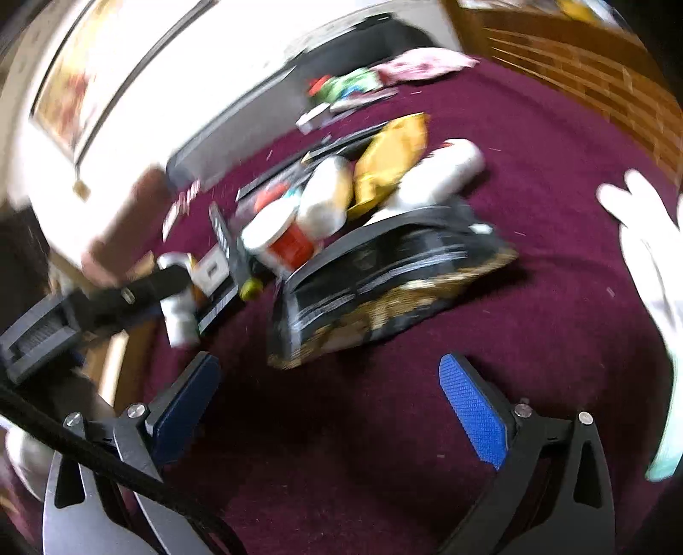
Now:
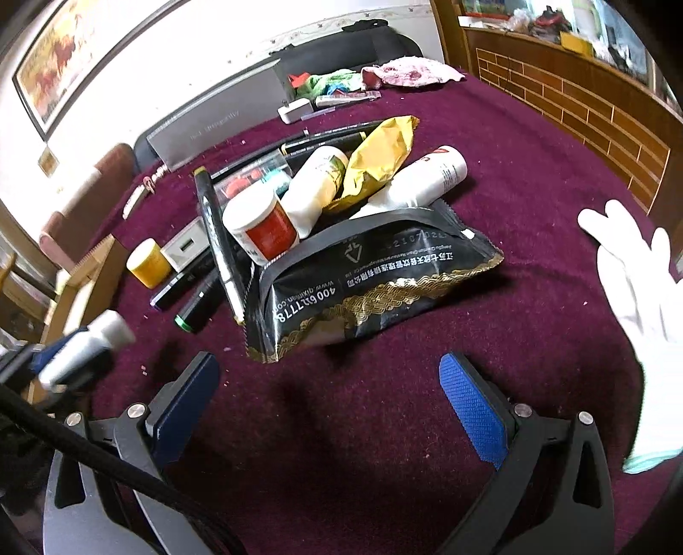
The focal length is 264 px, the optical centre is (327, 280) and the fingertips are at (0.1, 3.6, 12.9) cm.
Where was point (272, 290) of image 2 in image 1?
[291, 300]
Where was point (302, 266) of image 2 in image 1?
[318, 276]
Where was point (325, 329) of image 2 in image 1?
[342, 335]
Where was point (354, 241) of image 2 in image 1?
[363, 250]
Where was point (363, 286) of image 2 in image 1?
[377, 291]
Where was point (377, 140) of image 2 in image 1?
[388, 142]
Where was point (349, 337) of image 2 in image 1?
[367, 340]
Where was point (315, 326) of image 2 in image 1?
[332, 332]
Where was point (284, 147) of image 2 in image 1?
[309, 156]
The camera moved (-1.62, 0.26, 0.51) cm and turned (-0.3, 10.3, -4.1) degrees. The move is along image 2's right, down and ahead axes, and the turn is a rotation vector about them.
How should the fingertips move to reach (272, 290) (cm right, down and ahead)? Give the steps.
Same point in image 1: (291, 300)
Lens distortion: small
With the camera's turn undone = (291, 300) rotated by (0.3, -10.3, 4.1) degrees = (240, 295)
Disparity in x = 240 - 272 = -32 px
Pixels from centre = 240 - 327 = -87 px
Depth = (focal length × move right - pixels from centre × move ahead) / disparity = (264 × (-1.62) - (-87) × 0.51) / (-32) = (-427.68 - (-44.37)) / (-32) = -383.31 / (-32) = 12.0 cm
Right of the camera = (x - centre x) × depth / focal length = (272 - 327) × 12.0 / 264 = -2.5 cm
Down from the camera = (y - centre y) × depth / focal length = (290 - 280) × 12.0 / 264 = 0.5 cm
From the fingertips = (right, down, depth) - fingertips = (-2.5, 0.5, 12.0) - (0.1, 3.6, 12.9) = (-2.6, -3.1, -0.9) cm
Between the fingers? no
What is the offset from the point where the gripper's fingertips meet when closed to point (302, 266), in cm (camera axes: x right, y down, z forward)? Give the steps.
Same point in image 1: (318, 276)
Lens distortion: small
With the camera's turn undone = (318, 276) rotated by (0.3, -10.3, 4.1) degrees = (270, 272)
Disparity in x = 270 - 302 = -32 px
Pixels from centre = 270 - 327 = -57 px
Depth = (focal length × move right - pixels from centre × move ahead) / disparity = (264 × (-1.62) - (-57) × 0.51) / (-32) = (-427.68 - (-29.07)) / (-32) = -398.61 / (-32) = 12.5 cm
Right of the camera = (x - centre x) × depth / focal length = (302 - 327) × 12.5 / 264 = -1.2 cm
Down from the camera = (y - centre y) × depth / focal length = (266 - 280) × 12.5 / 264 = -0.7 cm
From the fingertips = (right, down, depth) - fingertips = (-1.2, -0.7, 12.5) - (0.1, 3.6, 12.9) = (-1.3, -4.3, -0.4) cm
Between the fingers? no
